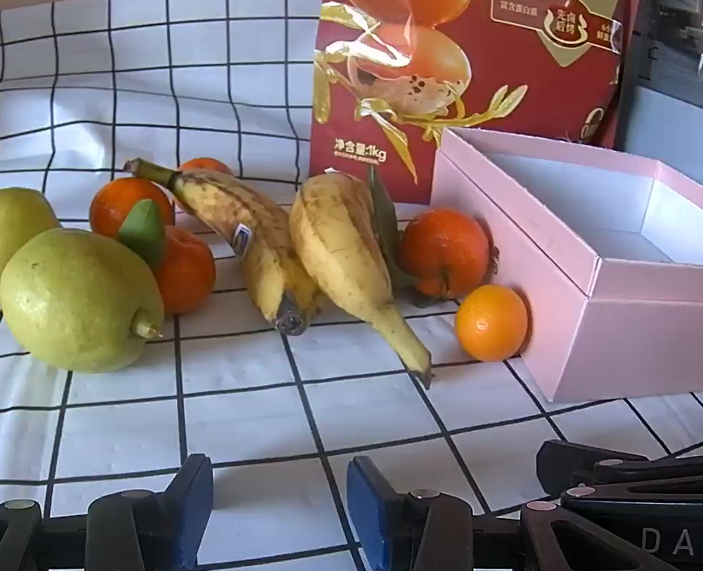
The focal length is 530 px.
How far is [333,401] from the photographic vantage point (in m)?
0.20

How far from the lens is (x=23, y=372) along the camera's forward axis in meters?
0.19

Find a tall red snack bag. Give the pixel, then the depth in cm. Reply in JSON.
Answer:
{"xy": [475, 15], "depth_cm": 32.9}

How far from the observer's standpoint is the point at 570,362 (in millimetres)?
198

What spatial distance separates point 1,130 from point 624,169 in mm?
464

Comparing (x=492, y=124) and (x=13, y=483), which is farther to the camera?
(x=492, y=124)

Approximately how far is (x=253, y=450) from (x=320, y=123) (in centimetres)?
28.0

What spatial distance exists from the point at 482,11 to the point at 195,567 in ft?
1.19

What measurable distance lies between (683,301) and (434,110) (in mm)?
224

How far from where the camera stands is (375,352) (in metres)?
0.23

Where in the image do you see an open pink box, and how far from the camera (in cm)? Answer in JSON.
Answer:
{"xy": [632, 279], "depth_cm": 18.1}

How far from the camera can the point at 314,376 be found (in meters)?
0.21

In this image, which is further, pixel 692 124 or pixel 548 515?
pixel 692 124

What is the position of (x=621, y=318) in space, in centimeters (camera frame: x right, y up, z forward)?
(10.4, -1.0, 18.6)

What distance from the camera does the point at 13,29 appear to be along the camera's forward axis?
1.092 feet

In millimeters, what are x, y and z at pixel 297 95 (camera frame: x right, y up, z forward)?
(-42, 160, 428)

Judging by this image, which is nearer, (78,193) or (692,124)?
(78,193)

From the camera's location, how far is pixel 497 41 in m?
0.34

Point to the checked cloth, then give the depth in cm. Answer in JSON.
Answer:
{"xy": [61, 429], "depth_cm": 17.0}

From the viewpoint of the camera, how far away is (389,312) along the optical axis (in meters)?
0.20
